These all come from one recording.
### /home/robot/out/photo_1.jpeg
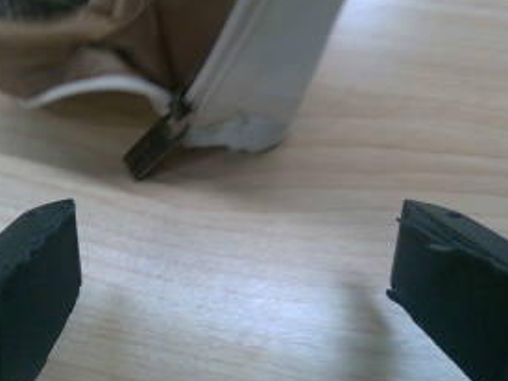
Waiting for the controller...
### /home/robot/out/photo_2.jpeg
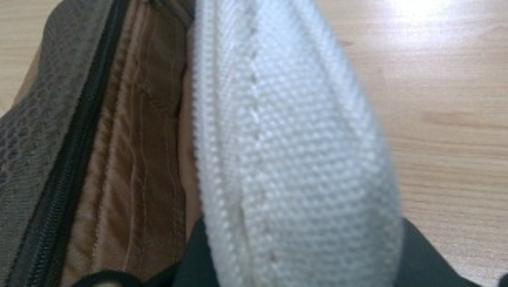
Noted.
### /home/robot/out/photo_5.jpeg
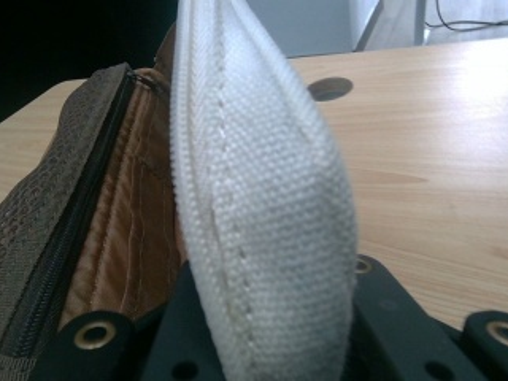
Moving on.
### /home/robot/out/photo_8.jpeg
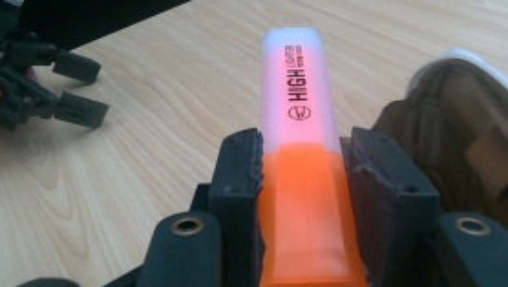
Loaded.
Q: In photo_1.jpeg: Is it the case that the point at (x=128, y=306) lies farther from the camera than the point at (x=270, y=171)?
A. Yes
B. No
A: B.
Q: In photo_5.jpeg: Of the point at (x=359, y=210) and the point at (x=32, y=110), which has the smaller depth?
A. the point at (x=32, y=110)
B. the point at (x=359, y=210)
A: B.
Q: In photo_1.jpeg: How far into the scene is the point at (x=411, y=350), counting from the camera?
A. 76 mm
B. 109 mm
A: B.
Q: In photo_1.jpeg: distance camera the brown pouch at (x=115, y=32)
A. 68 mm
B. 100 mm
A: B.
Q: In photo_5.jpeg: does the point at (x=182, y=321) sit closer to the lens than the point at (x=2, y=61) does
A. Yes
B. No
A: A.
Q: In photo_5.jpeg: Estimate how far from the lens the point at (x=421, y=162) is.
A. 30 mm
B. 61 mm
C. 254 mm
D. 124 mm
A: C.
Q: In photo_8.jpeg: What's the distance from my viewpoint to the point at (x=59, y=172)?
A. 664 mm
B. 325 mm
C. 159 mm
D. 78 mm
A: B.
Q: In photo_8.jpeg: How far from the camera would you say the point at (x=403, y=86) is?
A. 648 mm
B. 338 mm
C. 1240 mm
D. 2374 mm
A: B.
